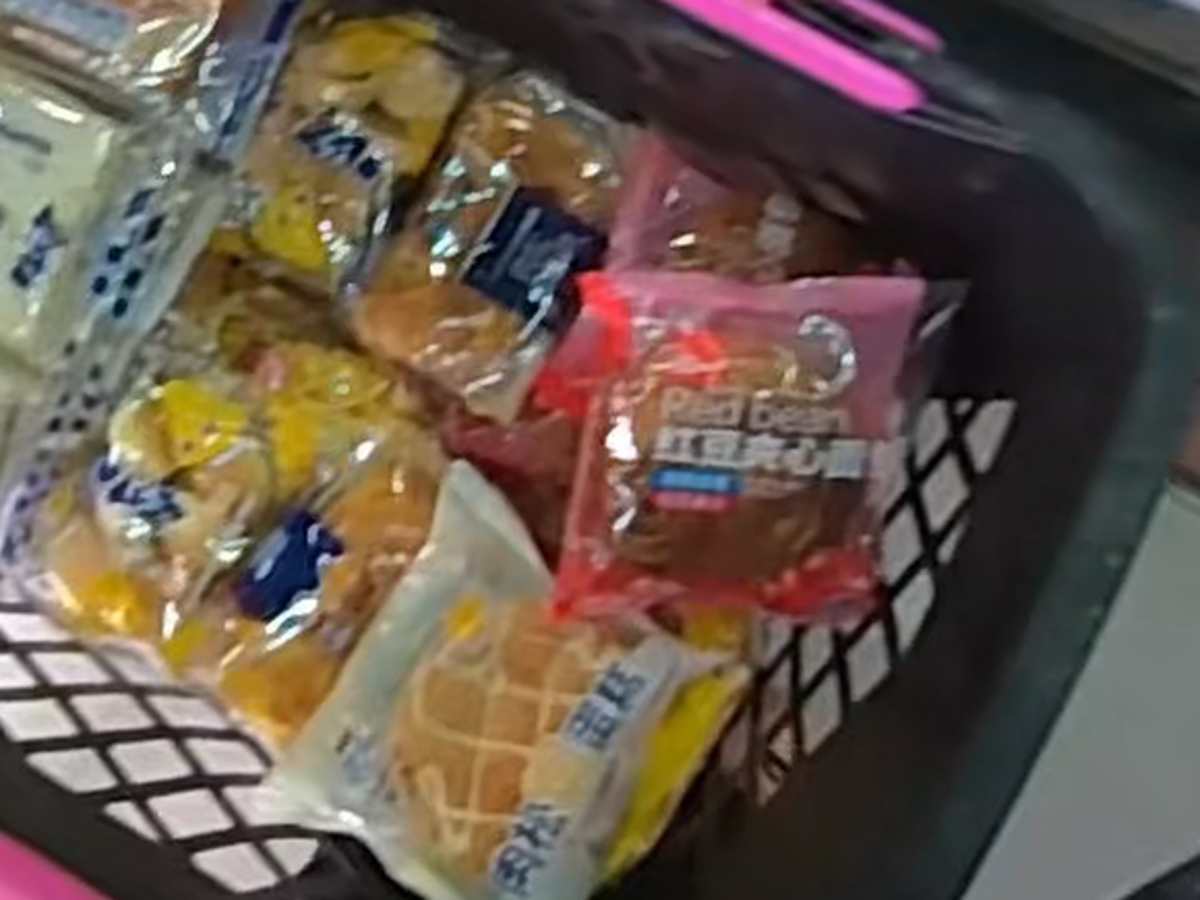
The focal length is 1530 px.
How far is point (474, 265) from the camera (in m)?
0.62
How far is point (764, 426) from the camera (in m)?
0.52
